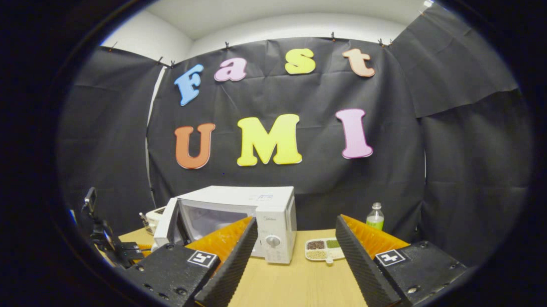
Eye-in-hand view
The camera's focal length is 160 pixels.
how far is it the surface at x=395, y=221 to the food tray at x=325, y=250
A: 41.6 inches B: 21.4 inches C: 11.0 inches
B

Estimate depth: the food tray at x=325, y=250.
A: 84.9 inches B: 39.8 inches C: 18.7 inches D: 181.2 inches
C

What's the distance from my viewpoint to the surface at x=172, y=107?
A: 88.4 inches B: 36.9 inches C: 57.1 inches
B

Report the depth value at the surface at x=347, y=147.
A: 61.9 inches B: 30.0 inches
B

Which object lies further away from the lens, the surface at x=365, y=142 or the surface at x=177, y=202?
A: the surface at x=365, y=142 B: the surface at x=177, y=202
A

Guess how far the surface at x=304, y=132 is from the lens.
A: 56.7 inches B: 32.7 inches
B

